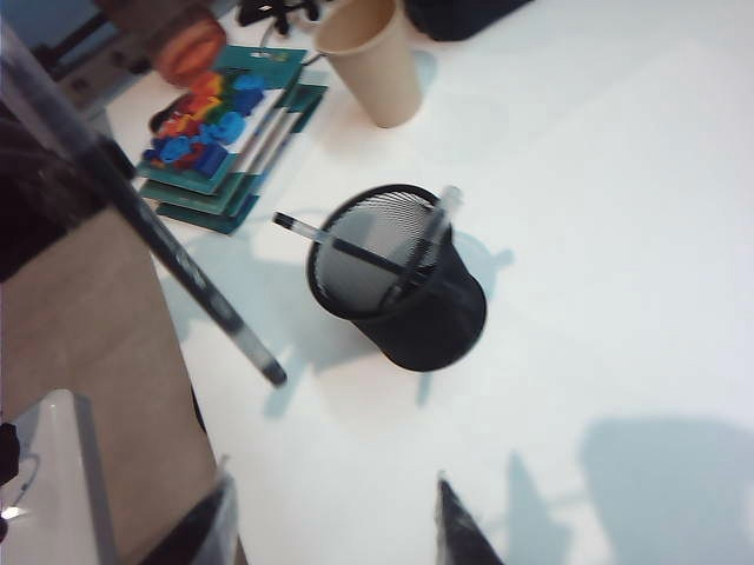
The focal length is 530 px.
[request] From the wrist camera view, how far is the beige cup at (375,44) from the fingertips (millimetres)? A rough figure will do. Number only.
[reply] 384
